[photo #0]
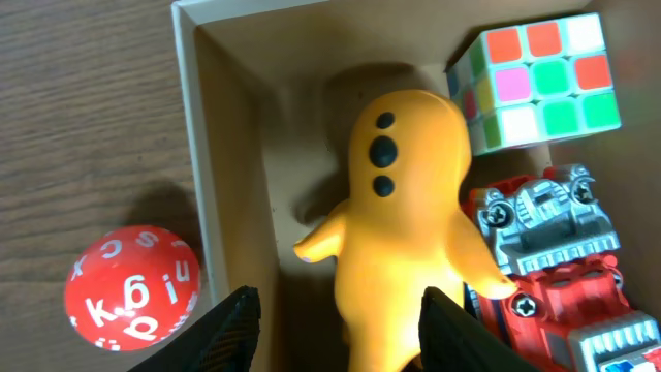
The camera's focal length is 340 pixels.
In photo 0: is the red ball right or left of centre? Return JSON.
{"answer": "left"}

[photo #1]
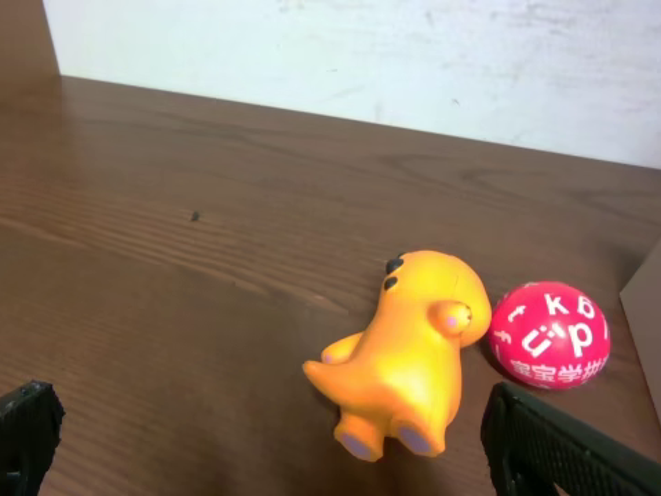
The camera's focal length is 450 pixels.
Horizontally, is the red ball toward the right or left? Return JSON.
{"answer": "right"}

